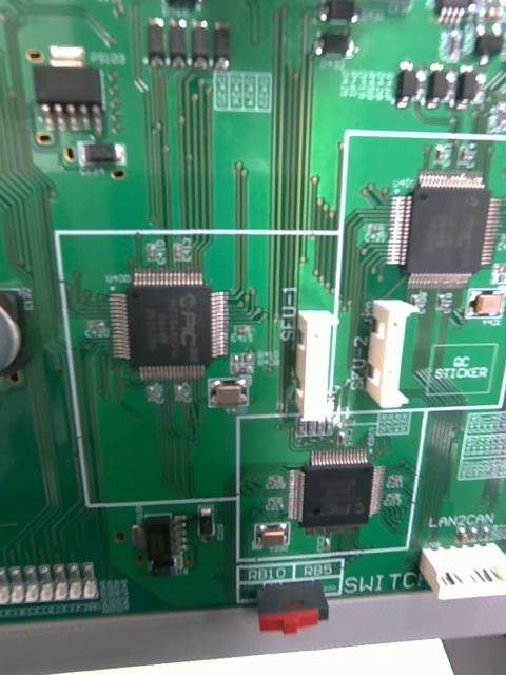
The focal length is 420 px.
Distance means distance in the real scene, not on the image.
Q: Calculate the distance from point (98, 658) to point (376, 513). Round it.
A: 2 inches
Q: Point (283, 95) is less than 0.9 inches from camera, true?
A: no
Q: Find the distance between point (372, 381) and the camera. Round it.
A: 2 inches
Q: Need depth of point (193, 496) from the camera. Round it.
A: 2 inches
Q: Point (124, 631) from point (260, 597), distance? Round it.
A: 1 inch
